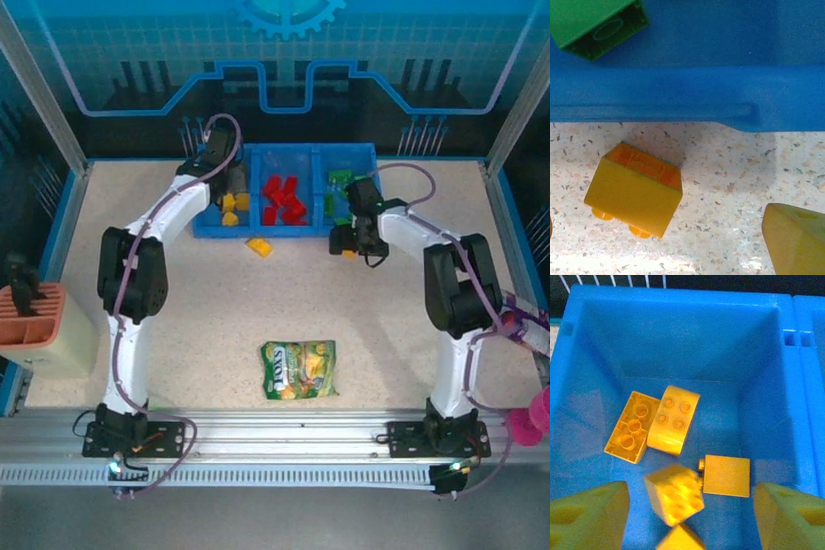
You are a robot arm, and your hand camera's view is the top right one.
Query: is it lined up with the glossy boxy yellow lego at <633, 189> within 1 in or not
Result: yes
